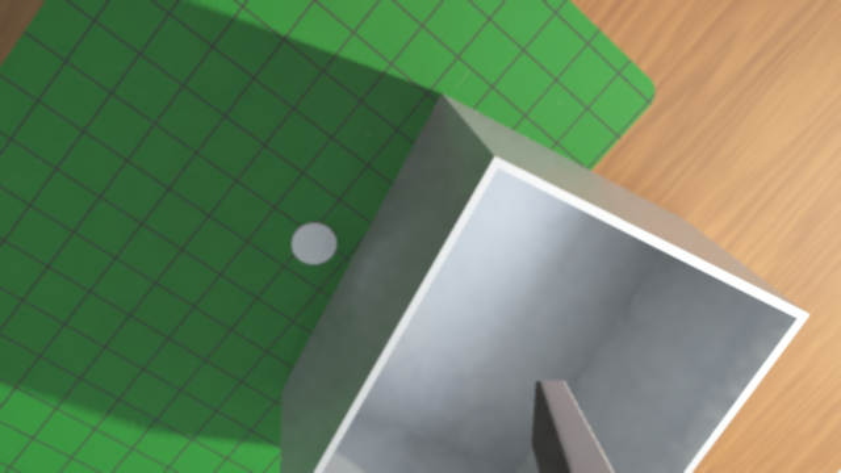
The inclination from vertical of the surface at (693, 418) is 0°.
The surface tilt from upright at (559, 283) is 90°.
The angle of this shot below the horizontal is 66°.
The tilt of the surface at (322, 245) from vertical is 90°.
